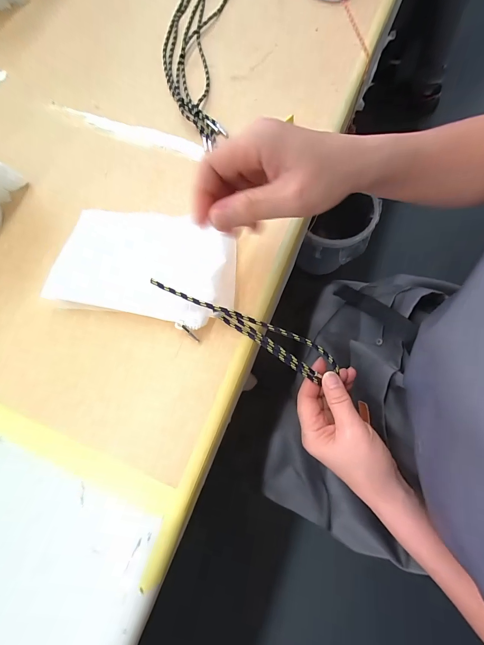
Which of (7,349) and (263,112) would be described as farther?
(263,112)

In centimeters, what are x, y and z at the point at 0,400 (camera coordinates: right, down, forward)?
(-24.5, 7.9, 30.7)

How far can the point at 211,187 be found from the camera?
22.2 cm

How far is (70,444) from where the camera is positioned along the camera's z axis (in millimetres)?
283

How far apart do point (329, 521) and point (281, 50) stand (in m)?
0.67

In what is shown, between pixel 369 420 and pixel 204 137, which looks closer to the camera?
pixel 369 420

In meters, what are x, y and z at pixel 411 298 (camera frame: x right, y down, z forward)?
(0.206, -0.029, 0.364)

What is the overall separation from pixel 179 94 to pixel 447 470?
0.54 m

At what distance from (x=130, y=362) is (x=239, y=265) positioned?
151 mm

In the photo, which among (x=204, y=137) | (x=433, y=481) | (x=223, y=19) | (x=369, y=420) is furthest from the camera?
(x=223, y=19)

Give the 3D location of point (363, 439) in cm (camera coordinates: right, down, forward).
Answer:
(11.1, 10.6, 27.4)

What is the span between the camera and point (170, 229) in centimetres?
32.7

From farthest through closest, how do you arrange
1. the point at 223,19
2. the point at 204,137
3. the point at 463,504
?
the point at 223,19, the point at 204,137, the point at 463,504

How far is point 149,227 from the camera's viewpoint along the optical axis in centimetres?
32.8

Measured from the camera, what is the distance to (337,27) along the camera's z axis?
46.2cm

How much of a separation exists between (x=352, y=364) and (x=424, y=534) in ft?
0.59

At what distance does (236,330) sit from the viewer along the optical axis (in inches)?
12.22

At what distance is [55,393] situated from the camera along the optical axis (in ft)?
1.00

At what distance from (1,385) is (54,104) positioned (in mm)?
412

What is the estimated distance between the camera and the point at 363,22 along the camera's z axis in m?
0.47

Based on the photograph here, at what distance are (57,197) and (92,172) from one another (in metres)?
0.06

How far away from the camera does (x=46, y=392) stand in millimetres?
306

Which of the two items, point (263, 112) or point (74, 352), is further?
point (263, 112)
